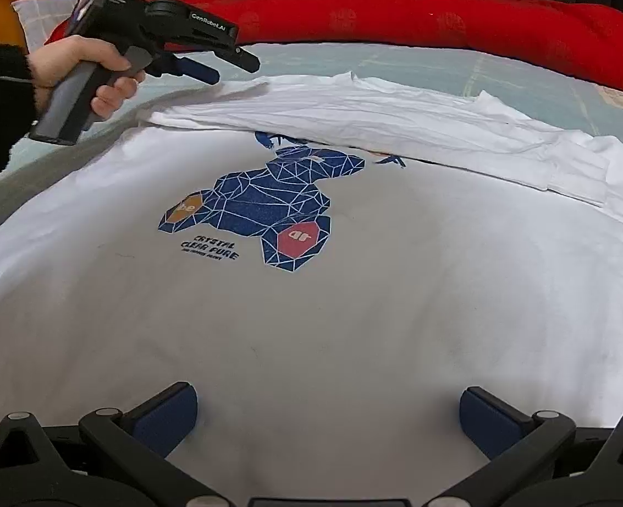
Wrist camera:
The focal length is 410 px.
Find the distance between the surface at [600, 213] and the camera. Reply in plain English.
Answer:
The range from the camera to the surface at [600, 213] is 8.6 inches.
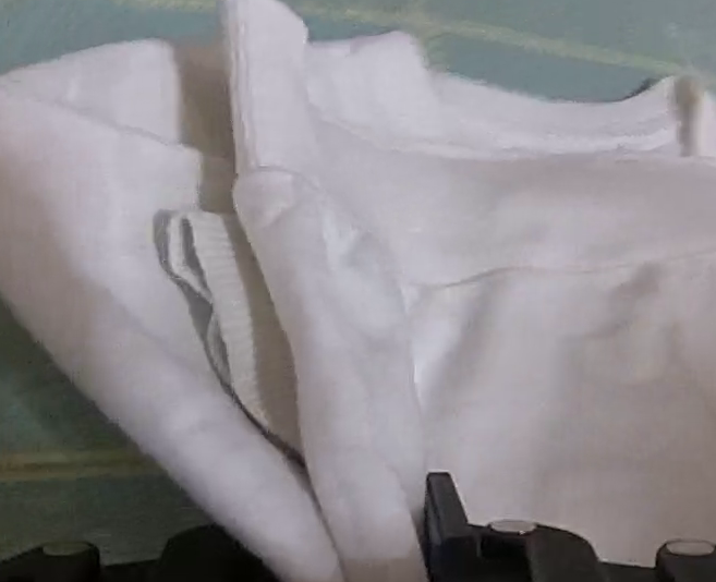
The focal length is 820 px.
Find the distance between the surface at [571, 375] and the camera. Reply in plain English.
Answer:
The range from the camera to the surface at [571, 375] is 8.3 inches.
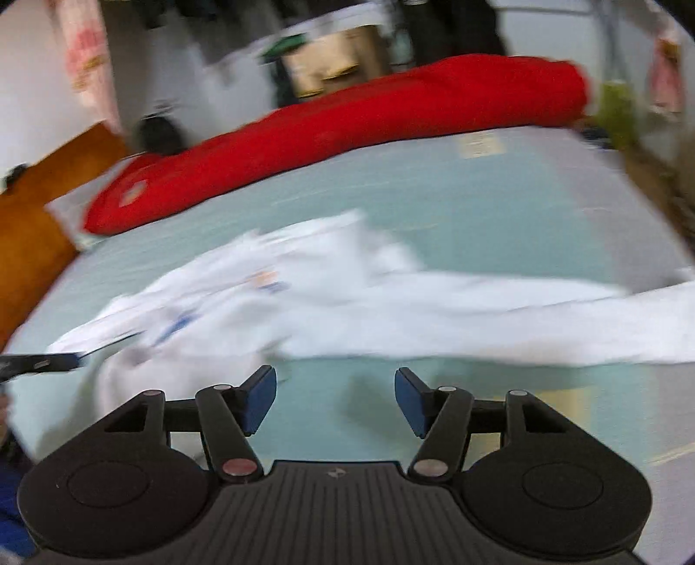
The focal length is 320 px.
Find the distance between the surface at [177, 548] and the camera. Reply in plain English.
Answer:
The range from the camera to the surface at [177, 548] is 1.2 inches.
